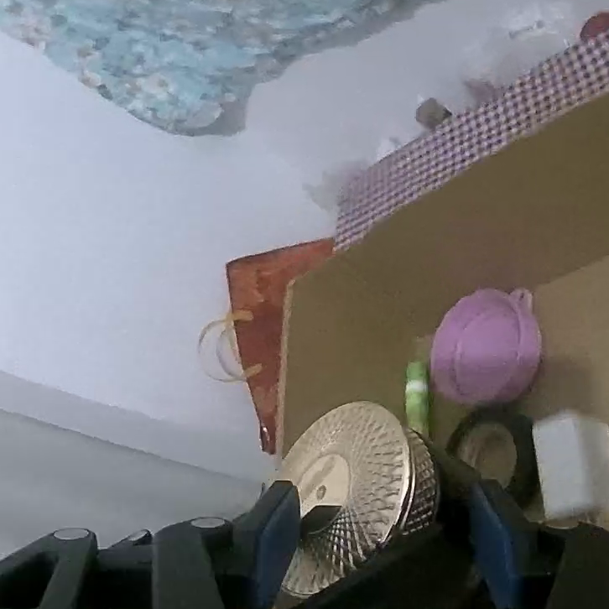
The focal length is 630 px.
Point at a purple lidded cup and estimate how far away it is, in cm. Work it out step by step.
Location: (486, 346)
Opposite edges: (485, 288), (485, 406)
Size in the image = 406 − 288 = 118 px
Actual size ≈ 7.1 cm
Distance from the camera = focal length × actual size / size in the image = 630 × 7.1 / 118 = 37.9 cm
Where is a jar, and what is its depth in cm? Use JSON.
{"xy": [364, 471], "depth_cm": 14.0}
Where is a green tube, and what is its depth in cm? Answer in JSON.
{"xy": [416, 395], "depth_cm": 40.5}
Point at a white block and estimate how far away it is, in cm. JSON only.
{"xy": [573, 465], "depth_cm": 27.3}
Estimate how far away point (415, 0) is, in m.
0.836
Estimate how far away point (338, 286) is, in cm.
38.1
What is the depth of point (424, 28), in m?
0.888
